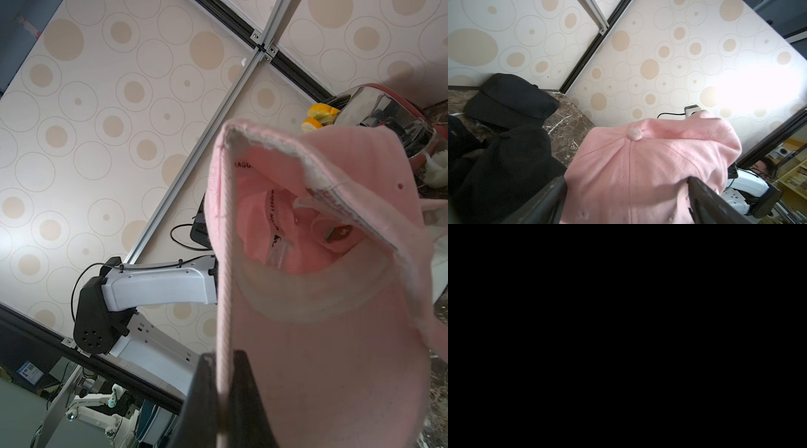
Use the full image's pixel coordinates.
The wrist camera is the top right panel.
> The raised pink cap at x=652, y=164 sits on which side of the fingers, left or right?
right
